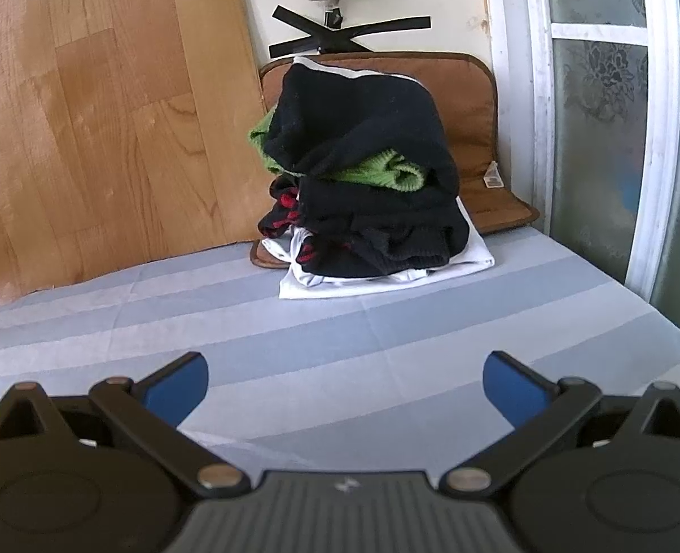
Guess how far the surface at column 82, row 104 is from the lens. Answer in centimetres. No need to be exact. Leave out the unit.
45

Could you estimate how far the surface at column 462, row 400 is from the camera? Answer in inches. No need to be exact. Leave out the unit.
11

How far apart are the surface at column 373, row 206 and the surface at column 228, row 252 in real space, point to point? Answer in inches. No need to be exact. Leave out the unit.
10

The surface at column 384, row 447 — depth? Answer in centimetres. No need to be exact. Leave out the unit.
25

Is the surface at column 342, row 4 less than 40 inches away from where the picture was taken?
yep

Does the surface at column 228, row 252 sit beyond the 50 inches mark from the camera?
nope

